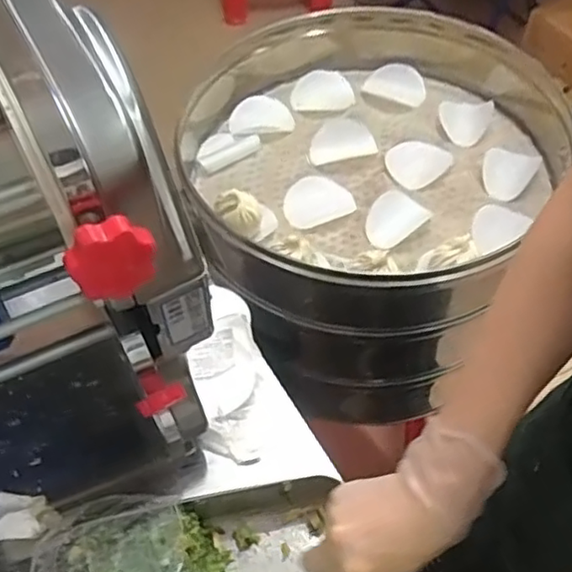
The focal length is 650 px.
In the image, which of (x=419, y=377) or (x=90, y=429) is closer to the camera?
(x=90, y=429)

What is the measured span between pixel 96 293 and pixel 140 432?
1.090 ft

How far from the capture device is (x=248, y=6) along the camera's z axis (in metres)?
2.431

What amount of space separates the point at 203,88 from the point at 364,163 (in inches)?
9.80

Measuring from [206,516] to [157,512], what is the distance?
1.84 inches

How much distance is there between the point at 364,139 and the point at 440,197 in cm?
15.1

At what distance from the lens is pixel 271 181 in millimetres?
968

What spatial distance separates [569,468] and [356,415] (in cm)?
55.1

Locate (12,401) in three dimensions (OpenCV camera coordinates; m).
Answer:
(-0.271, 0.118, 0.643)

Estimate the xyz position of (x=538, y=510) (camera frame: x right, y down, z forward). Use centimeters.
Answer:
(18.9, 16.7, 45.5)

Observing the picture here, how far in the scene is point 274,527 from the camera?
0.547m

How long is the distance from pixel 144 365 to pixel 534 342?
268 mm

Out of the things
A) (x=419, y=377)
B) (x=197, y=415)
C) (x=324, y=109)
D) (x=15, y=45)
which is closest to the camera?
(x=15, y=45)

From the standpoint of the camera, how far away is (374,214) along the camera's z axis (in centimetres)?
89.3

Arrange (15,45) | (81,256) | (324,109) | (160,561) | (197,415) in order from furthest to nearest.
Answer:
1. (324,109)
2. (197,415)
3. (160,561)
4. (15,45)
5. (81,256)

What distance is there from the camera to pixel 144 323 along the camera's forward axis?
17.90 inches

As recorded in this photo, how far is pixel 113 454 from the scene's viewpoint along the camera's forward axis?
0.623m

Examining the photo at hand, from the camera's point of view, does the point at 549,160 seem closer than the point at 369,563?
No

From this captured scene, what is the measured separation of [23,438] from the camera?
61.6 centimetres

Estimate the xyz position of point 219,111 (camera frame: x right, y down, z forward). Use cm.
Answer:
(-9.6, -24.1, 103.9)

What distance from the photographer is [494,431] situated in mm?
402

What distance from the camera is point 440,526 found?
1.329ft
